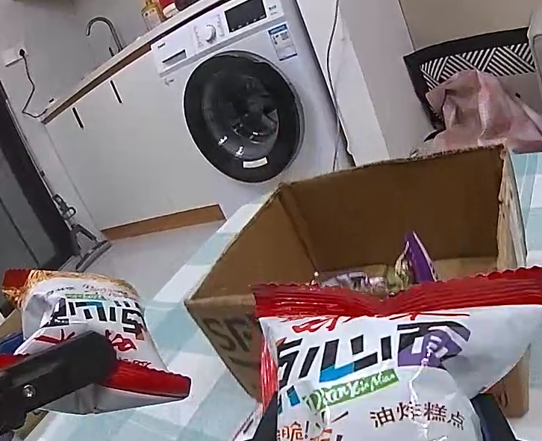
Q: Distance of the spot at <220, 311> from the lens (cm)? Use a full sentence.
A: The spot at <220, 311> appears at a camera distance of 28 centimeters.
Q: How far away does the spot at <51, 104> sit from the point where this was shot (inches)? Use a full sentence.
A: From the viewpoint of this photo, the spot at <51, 104> is 96 inches away.
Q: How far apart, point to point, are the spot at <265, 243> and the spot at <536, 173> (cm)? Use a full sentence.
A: From the spot at <265, 243> to the spot at <536, 173> it is 32 centimeters.
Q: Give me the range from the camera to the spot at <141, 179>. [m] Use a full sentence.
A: The range from the camera to the spot at <141, 179> is 2.33 meters.
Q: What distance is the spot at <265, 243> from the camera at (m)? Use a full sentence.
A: The camera is separated from the spot at <265, 243> by 0.38 meters.
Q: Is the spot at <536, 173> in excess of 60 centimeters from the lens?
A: Nope.
